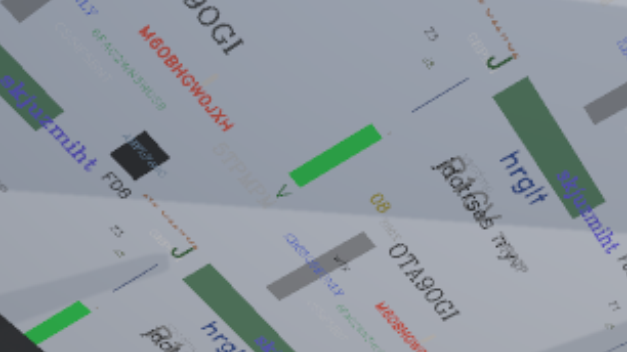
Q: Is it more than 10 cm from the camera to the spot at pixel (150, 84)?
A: Yes.
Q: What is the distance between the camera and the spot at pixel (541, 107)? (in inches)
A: About 8.5 in.
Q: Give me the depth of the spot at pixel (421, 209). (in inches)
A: About 9.2 in.
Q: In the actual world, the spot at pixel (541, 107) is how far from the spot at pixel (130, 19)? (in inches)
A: About 4.5 in.
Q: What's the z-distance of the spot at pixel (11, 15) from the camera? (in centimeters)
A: About 21.2 cm.
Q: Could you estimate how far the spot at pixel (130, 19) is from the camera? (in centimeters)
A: About 21.0 cm.
